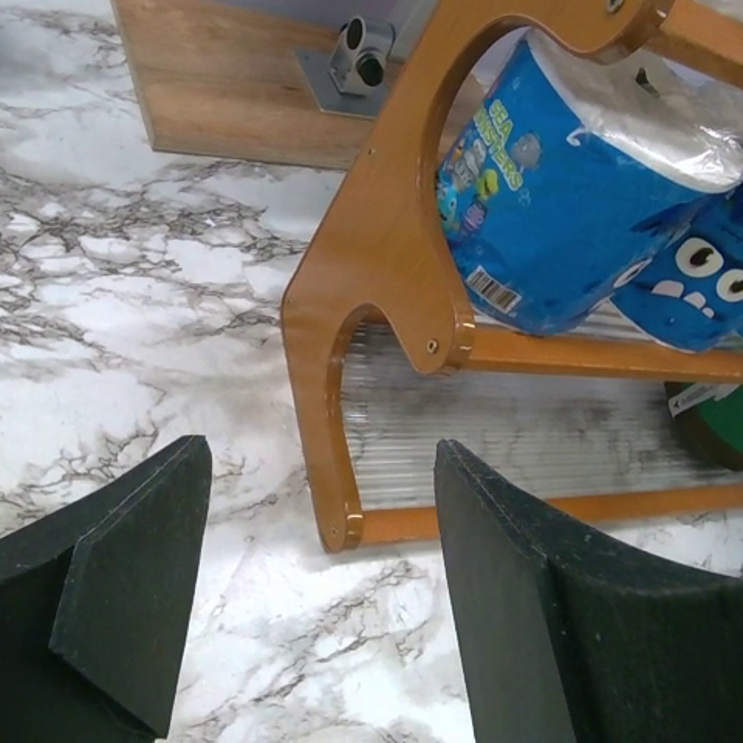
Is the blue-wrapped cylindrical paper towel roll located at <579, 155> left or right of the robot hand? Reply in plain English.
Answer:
Hmm, right.
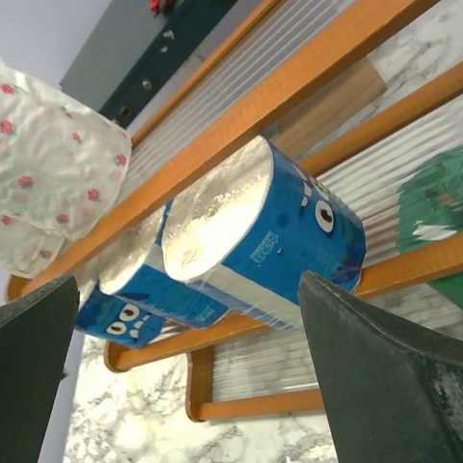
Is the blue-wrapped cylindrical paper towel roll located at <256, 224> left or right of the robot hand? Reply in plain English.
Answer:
Hmm, right.
